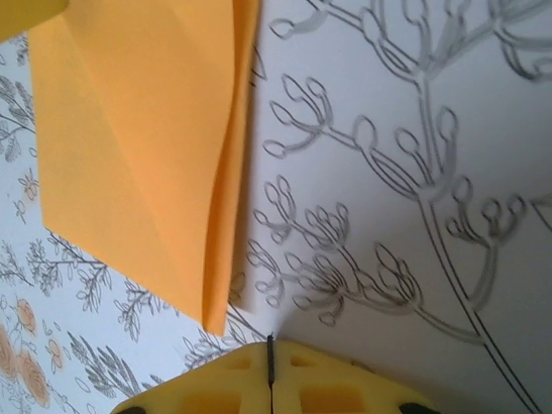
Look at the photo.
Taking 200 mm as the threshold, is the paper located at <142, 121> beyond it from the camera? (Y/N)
N

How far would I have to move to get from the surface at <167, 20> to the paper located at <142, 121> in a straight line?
I get 2.6 cm.

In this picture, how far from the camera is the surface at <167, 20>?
Somewhere near 9.0 cm.

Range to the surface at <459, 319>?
Its depth is about 6.8 cm.

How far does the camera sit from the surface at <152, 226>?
Depth: 11.0 cm.

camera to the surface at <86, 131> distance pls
Roughly 12.0 cm from the viewpoint.

